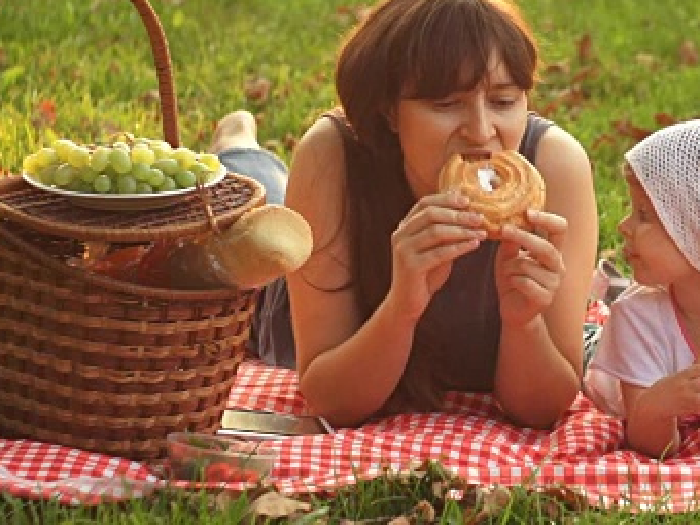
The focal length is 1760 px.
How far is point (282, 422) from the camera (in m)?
3.943
